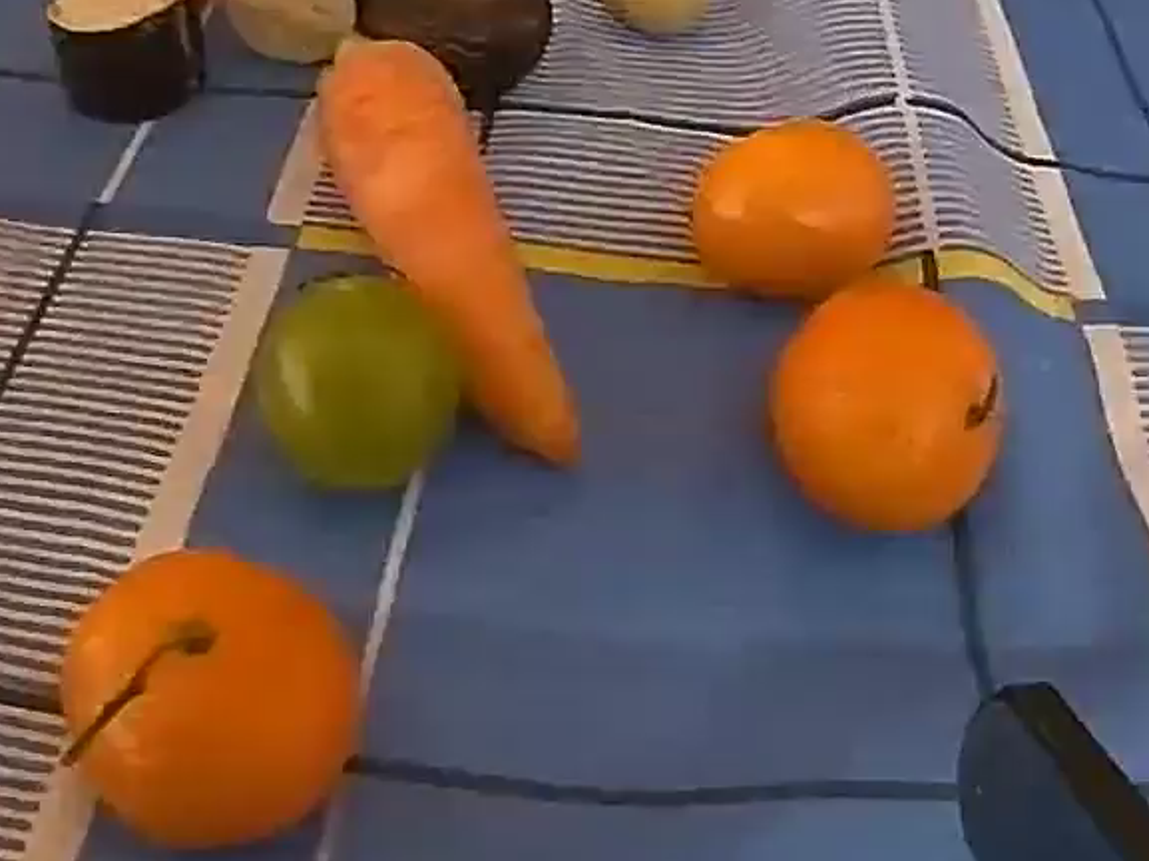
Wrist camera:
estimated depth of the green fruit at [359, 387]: 7.3 inches
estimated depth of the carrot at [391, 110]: 9.0 inches
